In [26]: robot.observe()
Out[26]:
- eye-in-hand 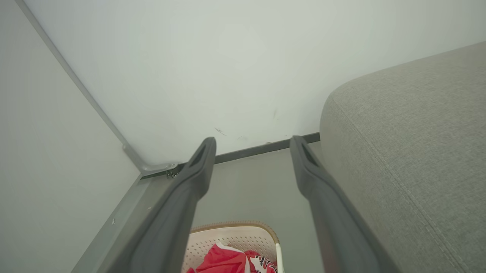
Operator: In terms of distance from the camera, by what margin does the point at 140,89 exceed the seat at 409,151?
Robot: about 0.555 m
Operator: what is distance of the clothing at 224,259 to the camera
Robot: about 0.484 m
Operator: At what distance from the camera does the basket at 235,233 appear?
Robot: about 0.510 m
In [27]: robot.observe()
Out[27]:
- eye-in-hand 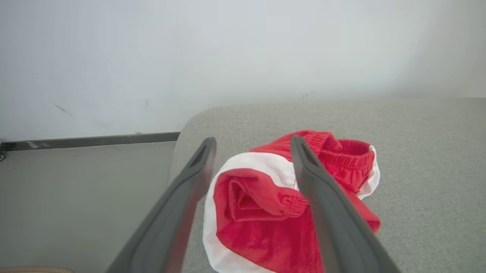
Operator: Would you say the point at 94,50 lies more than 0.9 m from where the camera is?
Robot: nope
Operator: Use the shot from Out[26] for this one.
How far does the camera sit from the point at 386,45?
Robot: about 0.614 m
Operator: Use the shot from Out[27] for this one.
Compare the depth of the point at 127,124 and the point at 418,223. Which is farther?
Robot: the point at 127,124
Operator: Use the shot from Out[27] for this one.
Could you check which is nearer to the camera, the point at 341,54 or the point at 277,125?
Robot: the point at 277,125
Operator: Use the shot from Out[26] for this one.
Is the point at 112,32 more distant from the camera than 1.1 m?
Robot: nope
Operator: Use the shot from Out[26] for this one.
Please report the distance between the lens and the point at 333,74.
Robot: about 0.691 m
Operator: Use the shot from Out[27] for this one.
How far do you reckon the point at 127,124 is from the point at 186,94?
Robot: about 0.261 m
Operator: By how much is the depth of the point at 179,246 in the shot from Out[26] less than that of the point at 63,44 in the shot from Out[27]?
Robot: 0.395 m
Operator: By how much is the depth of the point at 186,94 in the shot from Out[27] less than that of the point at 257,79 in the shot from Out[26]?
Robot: 0.109 m
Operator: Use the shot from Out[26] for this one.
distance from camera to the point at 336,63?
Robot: about 0.668 m
